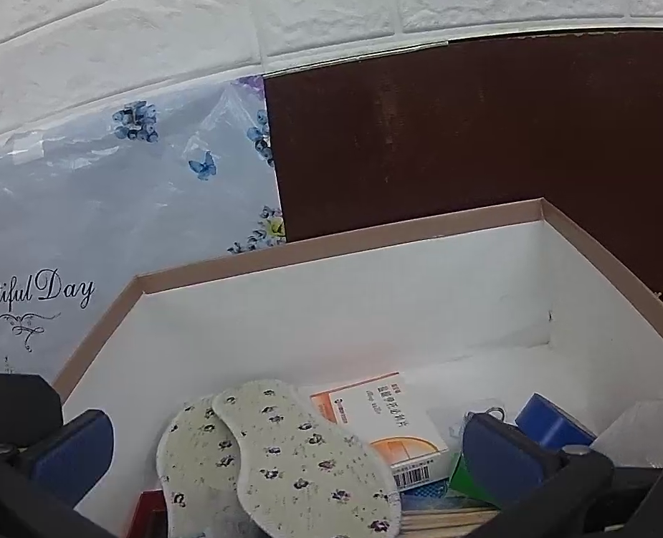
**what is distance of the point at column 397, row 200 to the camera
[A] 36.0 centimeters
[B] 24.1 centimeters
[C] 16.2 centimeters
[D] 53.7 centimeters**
A

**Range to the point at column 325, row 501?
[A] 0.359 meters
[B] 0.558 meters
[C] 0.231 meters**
C

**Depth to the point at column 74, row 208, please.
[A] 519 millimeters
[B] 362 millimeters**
B

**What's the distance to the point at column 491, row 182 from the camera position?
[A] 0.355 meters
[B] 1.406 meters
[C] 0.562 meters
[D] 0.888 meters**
A

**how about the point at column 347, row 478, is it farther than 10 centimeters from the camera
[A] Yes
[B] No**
A

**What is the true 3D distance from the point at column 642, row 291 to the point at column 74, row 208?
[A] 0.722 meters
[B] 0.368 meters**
B

